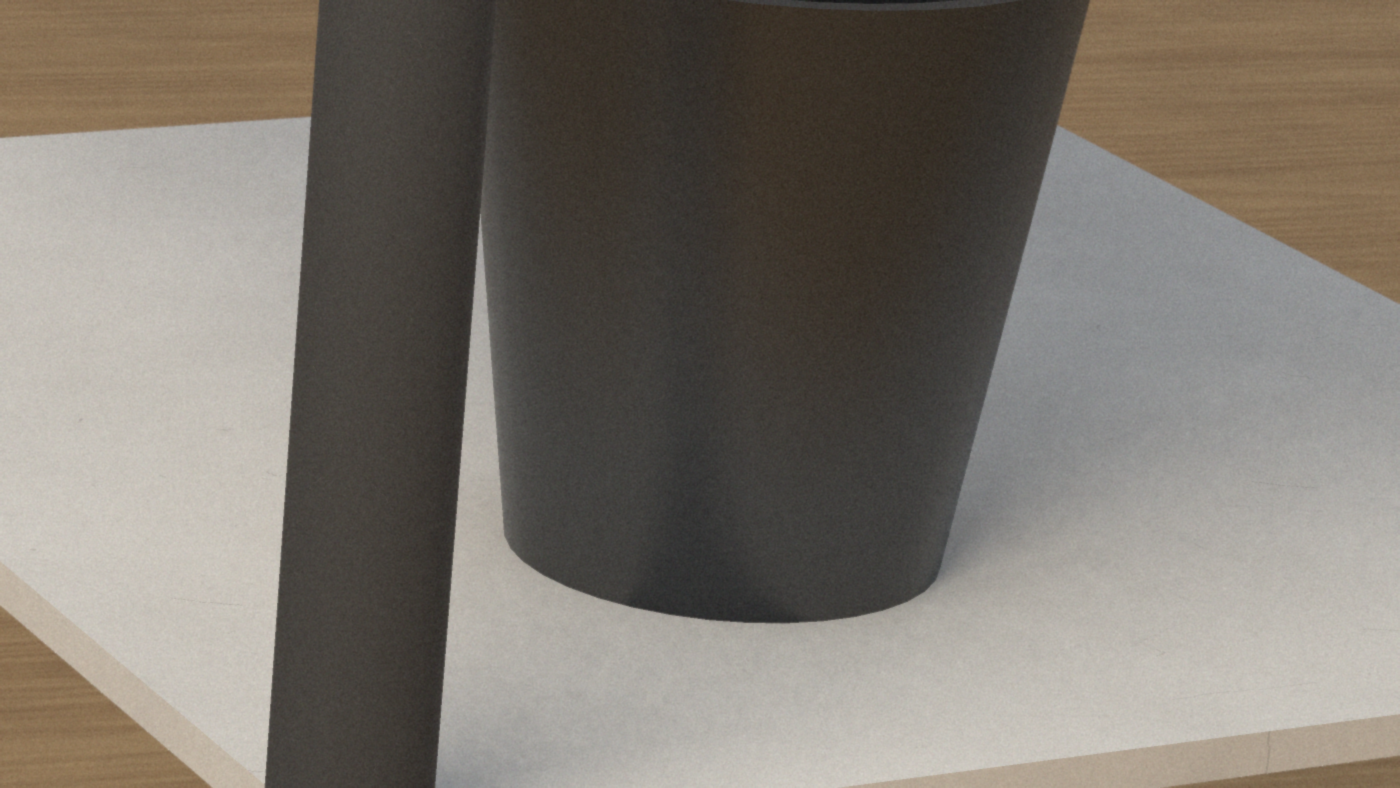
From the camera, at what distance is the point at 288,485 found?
0.689 m

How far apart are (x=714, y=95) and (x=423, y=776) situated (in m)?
0.102

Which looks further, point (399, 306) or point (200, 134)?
point (200, 134)

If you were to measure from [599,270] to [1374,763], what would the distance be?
81.8cm

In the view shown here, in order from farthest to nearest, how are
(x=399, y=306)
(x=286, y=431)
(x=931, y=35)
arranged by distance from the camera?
(x=286, y=431) > (x=931, y=35) > (x=399, y=306)

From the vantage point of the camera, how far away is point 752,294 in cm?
76.6

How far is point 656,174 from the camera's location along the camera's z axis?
0.761 m

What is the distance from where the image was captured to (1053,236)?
3.139ft

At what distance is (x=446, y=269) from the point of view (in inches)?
26.65

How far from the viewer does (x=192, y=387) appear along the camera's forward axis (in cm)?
85.4

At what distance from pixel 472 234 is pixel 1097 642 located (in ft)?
0.465

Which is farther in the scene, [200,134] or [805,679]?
[200,134]

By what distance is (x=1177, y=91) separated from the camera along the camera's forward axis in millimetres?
2145

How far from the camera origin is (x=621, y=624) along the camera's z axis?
2.565ft

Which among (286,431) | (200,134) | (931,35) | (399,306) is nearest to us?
(399,306)

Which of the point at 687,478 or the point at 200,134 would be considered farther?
the point at 200,134

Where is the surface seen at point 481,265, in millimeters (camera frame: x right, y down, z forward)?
(-32, -19, 918)

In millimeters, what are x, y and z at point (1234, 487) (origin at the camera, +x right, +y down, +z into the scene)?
(72, 13, 852)

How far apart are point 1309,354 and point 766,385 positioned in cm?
16.1

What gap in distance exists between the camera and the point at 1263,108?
84.02 inches

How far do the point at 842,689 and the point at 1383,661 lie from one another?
73 mm

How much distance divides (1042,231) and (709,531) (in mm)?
190

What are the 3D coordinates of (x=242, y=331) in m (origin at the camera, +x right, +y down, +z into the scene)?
(-0.063, -0.009, 0.879)
